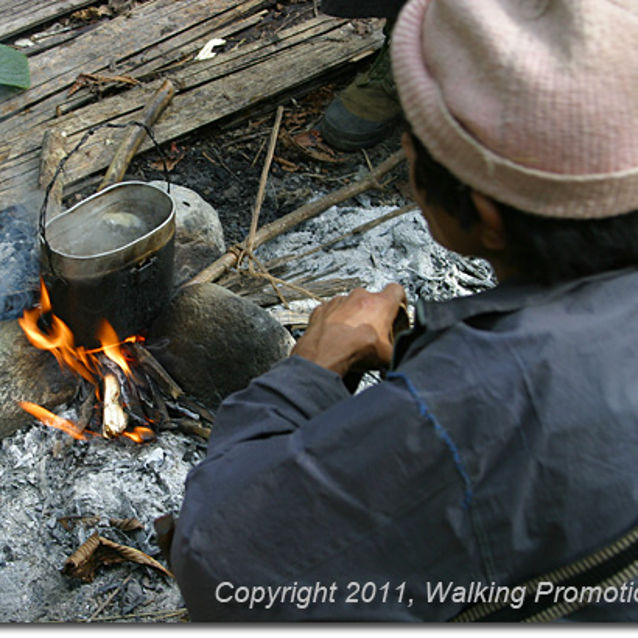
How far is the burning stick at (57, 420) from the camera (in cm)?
305.9
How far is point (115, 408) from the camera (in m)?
3.04
